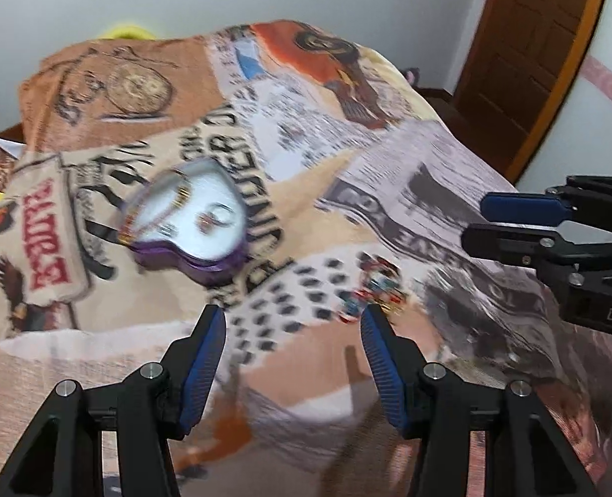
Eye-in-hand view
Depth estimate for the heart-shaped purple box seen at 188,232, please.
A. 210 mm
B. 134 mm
A
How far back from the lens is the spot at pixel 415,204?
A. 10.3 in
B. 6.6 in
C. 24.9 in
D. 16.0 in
A
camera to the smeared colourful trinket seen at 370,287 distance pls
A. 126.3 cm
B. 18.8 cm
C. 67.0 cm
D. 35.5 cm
B
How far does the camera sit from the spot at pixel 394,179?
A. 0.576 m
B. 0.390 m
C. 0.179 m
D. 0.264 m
D
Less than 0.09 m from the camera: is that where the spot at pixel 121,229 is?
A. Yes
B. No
B
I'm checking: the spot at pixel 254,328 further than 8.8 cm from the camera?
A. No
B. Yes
B
